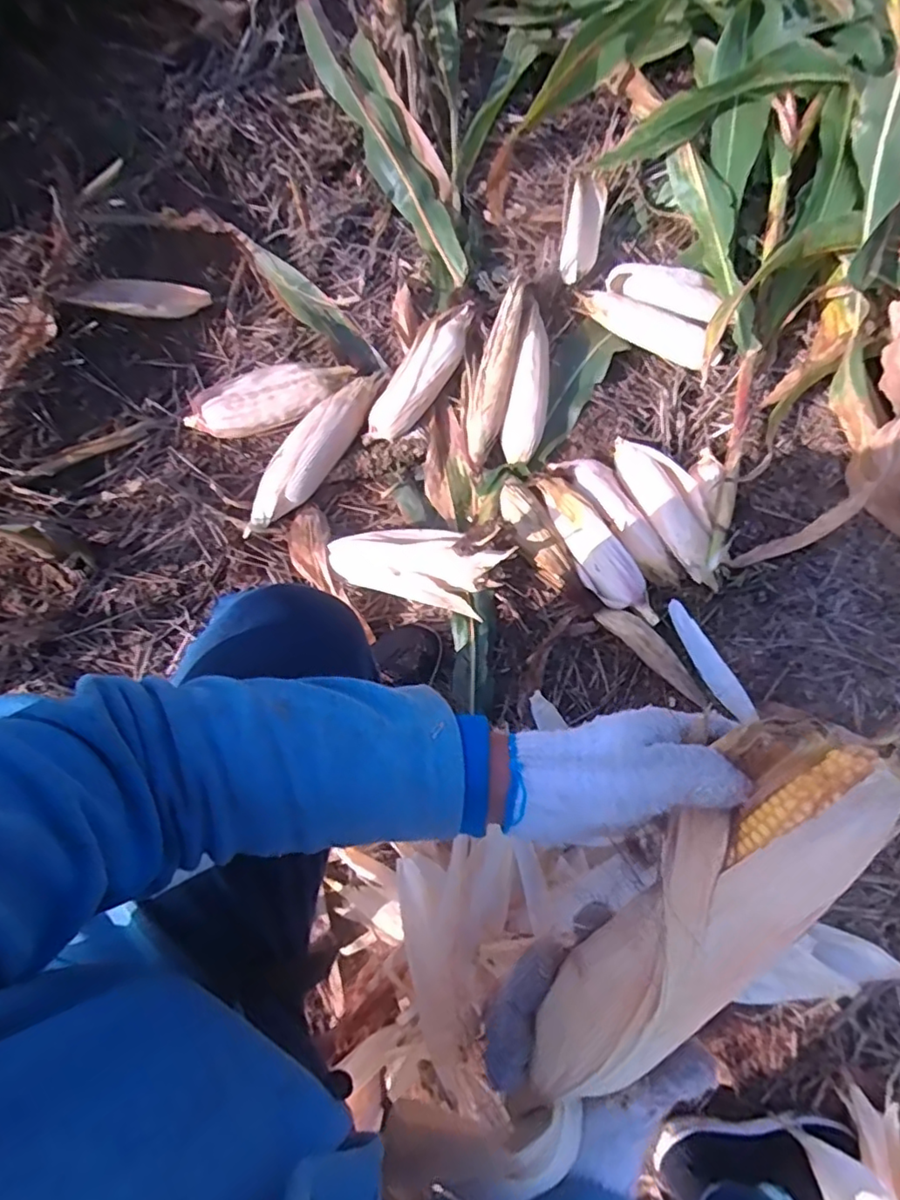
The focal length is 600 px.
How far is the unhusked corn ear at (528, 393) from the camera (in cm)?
87.8
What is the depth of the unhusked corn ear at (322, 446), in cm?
87.3
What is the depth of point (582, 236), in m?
0.93
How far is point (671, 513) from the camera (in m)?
0.83
